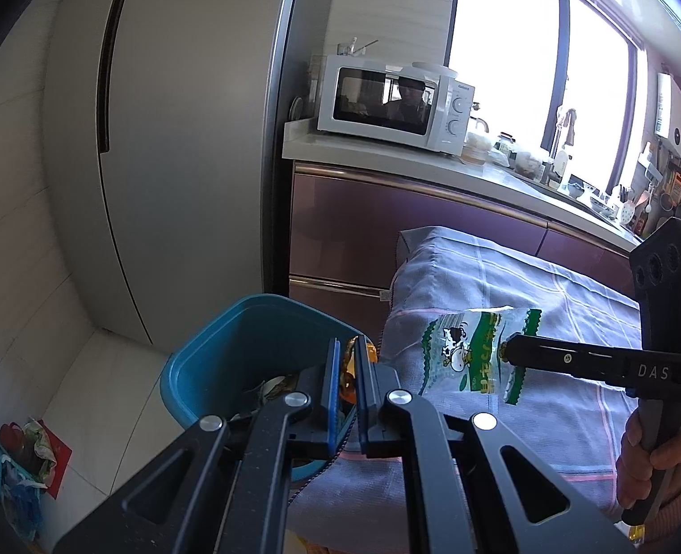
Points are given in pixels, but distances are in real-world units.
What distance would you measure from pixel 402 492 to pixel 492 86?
1492mm

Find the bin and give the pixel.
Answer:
(199,365)

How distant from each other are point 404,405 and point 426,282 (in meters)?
0.261

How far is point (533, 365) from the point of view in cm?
12.6

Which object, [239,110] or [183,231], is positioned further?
[183,231]

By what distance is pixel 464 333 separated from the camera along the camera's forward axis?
0.435 feet

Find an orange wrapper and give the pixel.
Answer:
(349, 379)

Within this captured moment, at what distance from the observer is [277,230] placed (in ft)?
2.313

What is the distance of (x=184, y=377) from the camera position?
0.249m

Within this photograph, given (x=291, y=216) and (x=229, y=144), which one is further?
(x=291, y=216)

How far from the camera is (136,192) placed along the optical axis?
54.3cm

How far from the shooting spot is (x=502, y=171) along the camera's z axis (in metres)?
0.875

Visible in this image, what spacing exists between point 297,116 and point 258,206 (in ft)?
0.949

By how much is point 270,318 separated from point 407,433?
302 millimetres

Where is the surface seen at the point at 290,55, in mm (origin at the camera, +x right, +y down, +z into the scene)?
(-118, -508, 473)

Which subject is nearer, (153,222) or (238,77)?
(238,77)

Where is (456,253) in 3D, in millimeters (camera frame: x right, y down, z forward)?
(175, -35, 388)

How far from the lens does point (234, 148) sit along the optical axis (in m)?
0.489

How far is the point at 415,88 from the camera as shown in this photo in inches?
24.60
